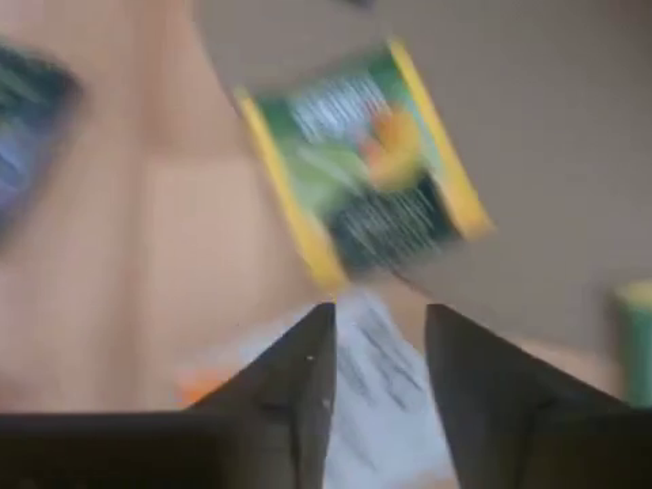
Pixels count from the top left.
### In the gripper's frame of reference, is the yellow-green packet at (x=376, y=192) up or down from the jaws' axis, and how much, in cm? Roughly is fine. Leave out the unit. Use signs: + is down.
-2

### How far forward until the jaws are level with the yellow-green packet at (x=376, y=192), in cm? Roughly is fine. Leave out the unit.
6

